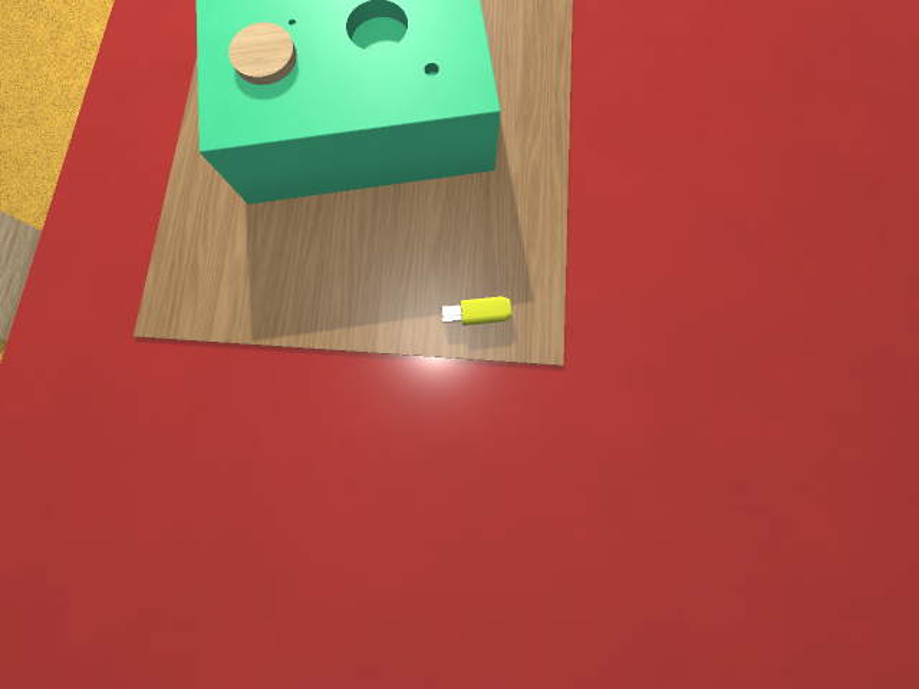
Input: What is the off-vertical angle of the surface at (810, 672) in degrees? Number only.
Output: 90
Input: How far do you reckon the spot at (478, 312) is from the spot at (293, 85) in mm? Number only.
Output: 210
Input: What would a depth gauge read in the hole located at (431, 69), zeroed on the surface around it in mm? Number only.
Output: 8
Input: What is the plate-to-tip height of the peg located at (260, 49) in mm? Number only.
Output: 8
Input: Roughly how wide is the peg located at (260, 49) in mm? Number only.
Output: 46
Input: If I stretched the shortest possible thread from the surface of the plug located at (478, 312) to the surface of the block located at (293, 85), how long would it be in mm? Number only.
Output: 113
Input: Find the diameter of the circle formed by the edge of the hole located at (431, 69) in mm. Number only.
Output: 11
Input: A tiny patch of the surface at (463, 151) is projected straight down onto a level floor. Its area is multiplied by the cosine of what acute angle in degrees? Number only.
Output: 90
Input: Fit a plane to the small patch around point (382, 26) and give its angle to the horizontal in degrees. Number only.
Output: 0
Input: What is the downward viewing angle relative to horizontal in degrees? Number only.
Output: 78
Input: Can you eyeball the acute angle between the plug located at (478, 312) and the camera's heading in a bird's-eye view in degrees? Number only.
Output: 89
